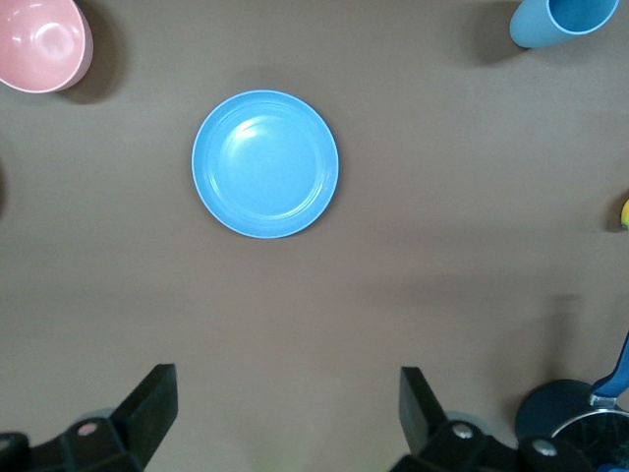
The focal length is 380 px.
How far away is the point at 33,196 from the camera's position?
0.543 metres

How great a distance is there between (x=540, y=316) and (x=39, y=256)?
2.521 feet

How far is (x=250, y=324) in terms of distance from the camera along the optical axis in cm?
58.8

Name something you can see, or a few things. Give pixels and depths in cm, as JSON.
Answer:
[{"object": "pink bowl", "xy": [39, 40], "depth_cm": 49.0}, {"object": "blue plate", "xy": [266, 163], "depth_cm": 53.0}]

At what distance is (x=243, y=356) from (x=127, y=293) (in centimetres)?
20.2

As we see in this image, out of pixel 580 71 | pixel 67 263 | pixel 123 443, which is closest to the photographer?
pixel 123 443

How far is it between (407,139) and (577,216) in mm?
279

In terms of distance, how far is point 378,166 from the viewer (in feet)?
1.761

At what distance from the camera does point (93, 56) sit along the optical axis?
19.84 inches

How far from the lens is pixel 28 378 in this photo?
1.993 ft

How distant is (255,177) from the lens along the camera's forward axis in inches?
21.02

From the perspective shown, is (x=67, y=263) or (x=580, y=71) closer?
(x=580, y=71)

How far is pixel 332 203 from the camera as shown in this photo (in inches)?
21.57

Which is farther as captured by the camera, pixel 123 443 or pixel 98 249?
pixel 98 249

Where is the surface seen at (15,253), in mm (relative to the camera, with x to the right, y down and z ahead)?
(-450, 23, 562)

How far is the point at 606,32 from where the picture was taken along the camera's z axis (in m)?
0.501

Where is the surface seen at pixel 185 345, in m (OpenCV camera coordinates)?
(-0.207, 0.170, 0.596)

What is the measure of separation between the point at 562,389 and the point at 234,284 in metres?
0.538
